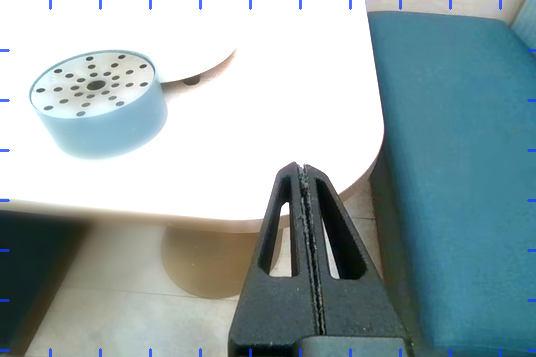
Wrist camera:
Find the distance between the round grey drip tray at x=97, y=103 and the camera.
~0.315 m
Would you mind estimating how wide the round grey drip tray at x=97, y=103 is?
~0.111 m
